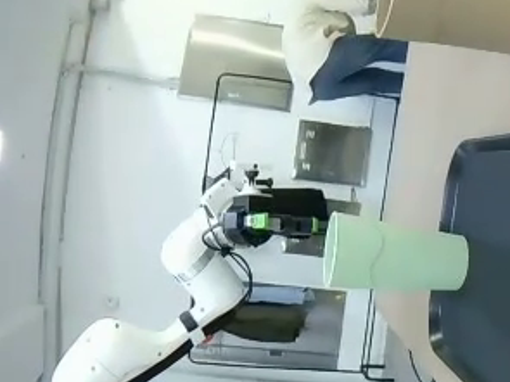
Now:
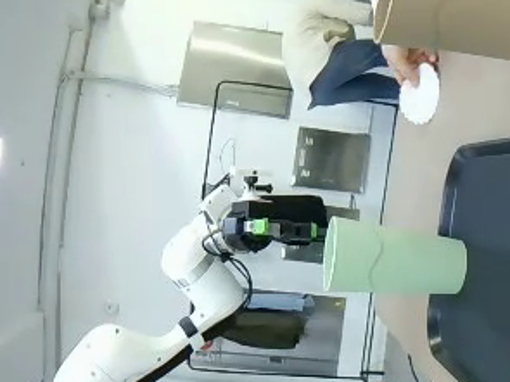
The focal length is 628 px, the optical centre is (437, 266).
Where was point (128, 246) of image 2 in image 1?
[129, 239]
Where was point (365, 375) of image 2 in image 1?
[365, 369]
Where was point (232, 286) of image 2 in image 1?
[232, 280]
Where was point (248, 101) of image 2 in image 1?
[249, 93]
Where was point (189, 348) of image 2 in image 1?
[189, 342]
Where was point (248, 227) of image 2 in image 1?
[248, 221]
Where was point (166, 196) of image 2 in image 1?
[167, 189]
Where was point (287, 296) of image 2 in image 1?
[288, 289]
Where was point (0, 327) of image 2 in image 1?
[0, 320]
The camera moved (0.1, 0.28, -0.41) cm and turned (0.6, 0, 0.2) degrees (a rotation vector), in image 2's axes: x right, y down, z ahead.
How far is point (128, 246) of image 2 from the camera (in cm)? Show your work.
Same point in image 1: (129, 239)
Lens distortion: too large to triangulate
Depth by eye ~ 392.1 cm
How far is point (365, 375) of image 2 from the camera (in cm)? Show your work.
Same point in image 1: (365, 369)
Lens distortion: small
Corrected for the turn = (365, 369) rotated by (-0.6, 0, -0.2) degrees = (365, 376)
Shift in y = 376 - 375 = 1 px, too small to triangulate
Depth by eye ~ 446.0 cm
